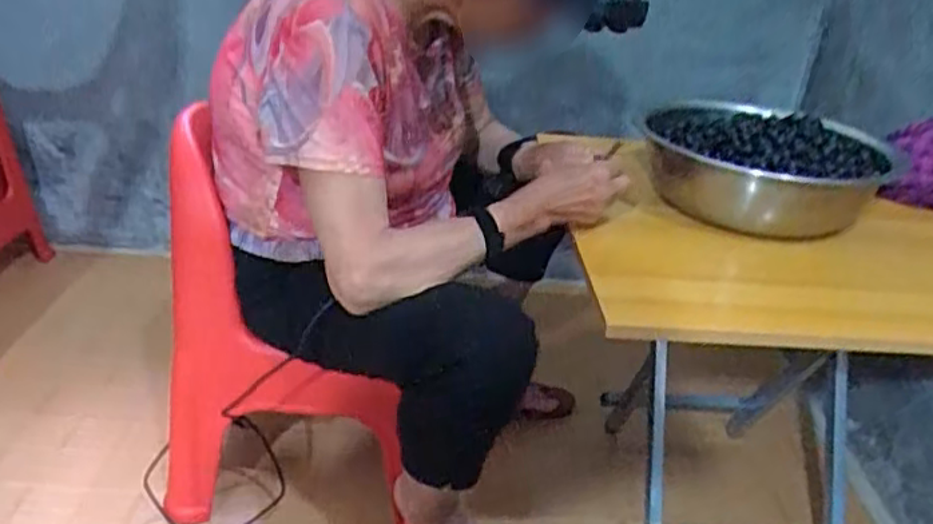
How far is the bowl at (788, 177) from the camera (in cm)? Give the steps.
Edges: (643, 131), (900, 173)
Actual size ≈ 36.6 cm
Apparent size = √((900 - 643)² + (173 - 131)²) = 260 px
Focal length ≈ 760 px
Depth = focal length · actual size / apparent size = 760 · 36.6 / 260 = 107.0 cm
